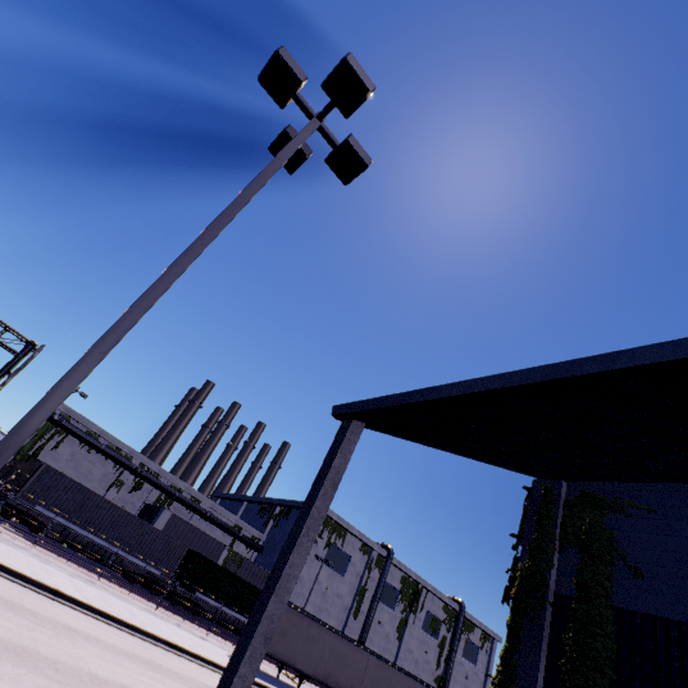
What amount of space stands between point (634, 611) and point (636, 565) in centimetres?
79

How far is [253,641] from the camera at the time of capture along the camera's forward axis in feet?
14.5

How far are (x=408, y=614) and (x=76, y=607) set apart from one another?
5148 centimetres

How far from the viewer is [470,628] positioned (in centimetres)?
6144

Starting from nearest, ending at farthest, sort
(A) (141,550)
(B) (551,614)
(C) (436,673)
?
(B) (551,614), (A) (141,550), (C) (436,673)

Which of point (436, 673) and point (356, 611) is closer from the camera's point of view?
point (356, 611)

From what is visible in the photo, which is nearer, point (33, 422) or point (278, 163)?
point (33, 422)

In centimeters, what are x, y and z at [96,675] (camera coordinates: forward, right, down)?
(894, -587, 786)

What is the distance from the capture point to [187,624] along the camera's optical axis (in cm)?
2499

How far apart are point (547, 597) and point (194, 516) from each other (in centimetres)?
4864

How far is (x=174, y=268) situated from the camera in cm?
520

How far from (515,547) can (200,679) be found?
12948 millimetres

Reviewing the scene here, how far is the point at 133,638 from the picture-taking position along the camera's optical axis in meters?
14.6

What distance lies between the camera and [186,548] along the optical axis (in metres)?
30.9

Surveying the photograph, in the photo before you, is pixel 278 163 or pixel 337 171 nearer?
pixel 278 163

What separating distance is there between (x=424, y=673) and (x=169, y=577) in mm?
43070

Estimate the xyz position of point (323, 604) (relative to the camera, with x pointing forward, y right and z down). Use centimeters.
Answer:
(4627, -255, 3046)

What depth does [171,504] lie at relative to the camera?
46.9 metres

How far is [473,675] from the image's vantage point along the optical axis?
5942cm

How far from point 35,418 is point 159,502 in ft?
163

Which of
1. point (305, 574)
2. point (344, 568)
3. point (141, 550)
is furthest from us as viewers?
point (344, 568)

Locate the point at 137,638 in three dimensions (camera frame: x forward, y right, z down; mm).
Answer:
(14936, -8100, 11530)
